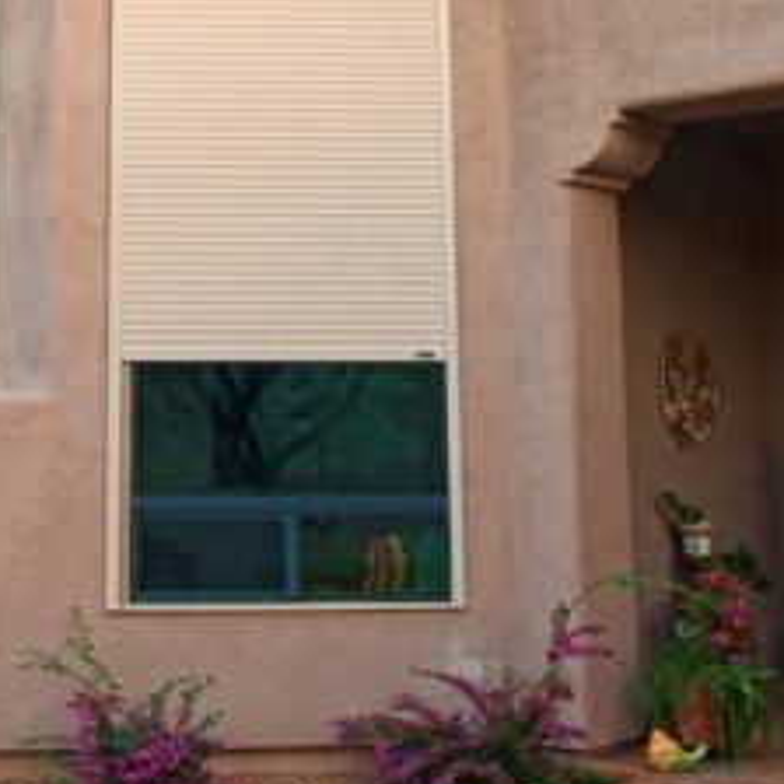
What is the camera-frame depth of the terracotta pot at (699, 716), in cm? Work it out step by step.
Edge pixels: (699, 679), (710, 752)
True span parallel to the image plane: about 39.1 cm
Apparent span = sqrt((710 - 699)^2 + (752 - 679)^2) = 74 px
Focal length: about 1360 px
Distance from the camera = focal length * true span / apparent span = 1360 * 39.1 / 74 = 718.6 cm
